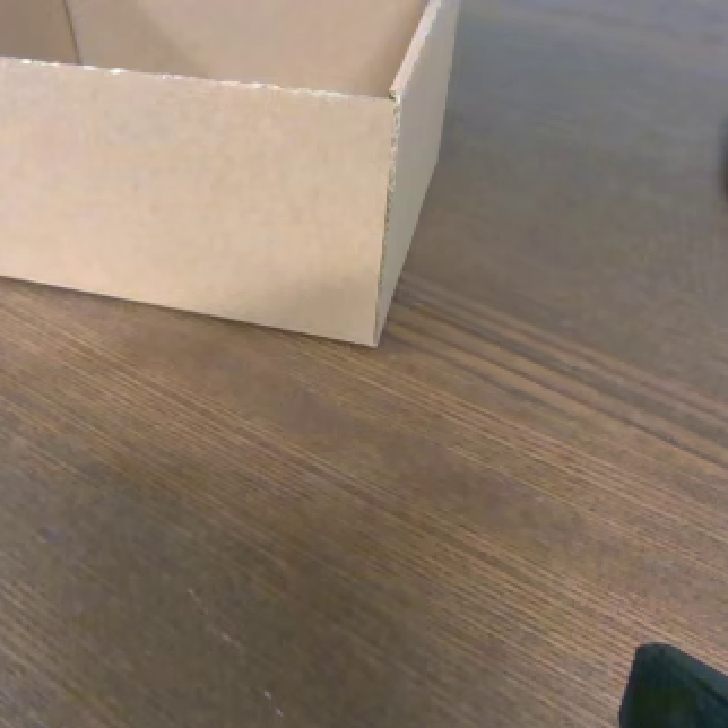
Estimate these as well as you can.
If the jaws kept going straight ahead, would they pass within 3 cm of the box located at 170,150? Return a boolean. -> false
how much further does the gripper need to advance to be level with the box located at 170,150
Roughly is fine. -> 7 in
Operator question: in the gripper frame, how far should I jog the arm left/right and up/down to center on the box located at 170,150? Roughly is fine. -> left 1 in, then up 2 in
